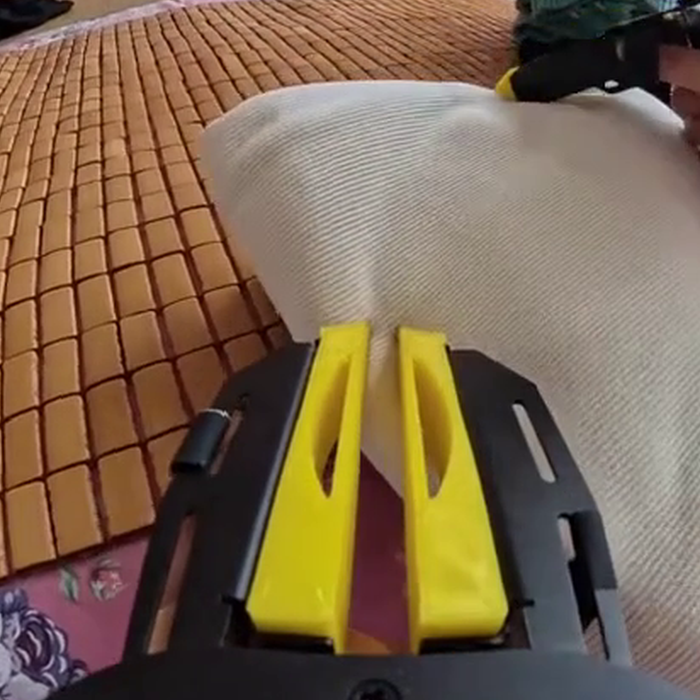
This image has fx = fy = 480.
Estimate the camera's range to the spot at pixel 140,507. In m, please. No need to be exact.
Looks like 0.20 m.
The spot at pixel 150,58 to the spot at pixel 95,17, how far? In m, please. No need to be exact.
Roughly 0.43 m.
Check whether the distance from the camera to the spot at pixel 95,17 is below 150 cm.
Yes.
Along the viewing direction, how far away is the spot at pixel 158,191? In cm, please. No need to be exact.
The spot at pixel 158,191 sits about 36 cm away.
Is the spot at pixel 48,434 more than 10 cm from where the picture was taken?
Yes.
